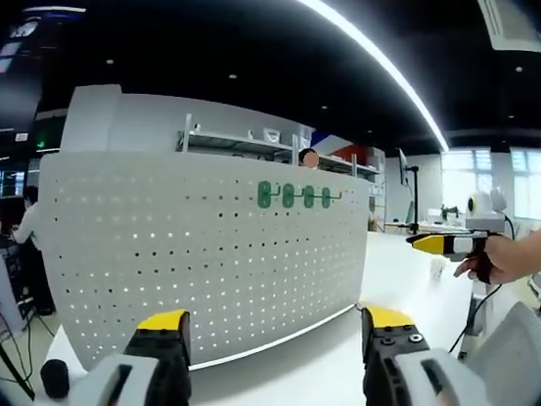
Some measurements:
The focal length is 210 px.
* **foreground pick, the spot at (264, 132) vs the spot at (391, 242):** The spot at (391, 242).
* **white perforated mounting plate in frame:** Yes.
